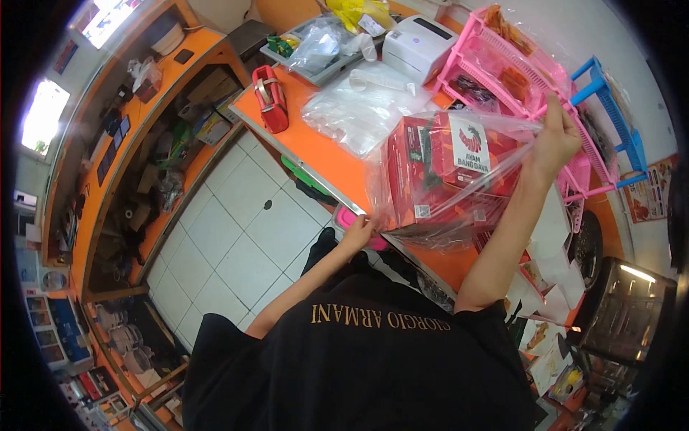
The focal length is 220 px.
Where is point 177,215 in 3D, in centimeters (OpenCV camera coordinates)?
(-138.0, -1.0, 136.9)

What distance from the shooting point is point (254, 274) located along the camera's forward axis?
1377mm

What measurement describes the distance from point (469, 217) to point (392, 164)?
0.509ft

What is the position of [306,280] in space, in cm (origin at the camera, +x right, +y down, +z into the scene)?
(-7.9, 11.9, 39.6)

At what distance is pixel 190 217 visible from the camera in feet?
4.692

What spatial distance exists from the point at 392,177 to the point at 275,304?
0.316 m

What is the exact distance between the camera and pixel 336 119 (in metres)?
0.524

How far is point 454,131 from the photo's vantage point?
26.0 centimetres

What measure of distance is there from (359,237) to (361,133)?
282 mm

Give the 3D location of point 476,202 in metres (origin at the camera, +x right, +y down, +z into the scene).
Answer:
(0.205, -0.022, 0.312)

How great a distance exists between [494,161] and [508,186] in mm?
43

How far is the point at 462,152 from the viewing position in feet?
0.841

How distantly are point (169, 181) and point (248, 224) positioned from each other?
702mm

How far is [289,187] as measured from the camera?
4.859 ft

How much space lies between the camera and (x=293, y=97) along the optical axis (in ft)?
1.910

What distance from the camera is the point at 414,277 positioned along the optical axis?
4.200ft

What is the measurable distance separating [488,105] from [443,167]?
568 mm

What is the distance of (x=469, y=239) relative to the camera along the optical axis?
534 millimetres
